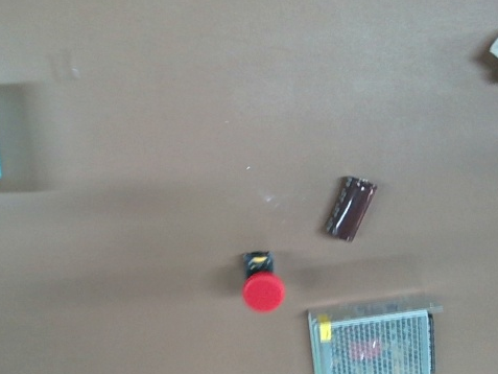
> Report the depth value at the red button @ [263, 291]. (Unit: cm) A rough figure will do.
Somewhere near 37 centimetres.
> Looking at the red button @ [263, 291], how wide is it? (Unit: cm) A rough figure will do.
My estimate is 4 centimetres.
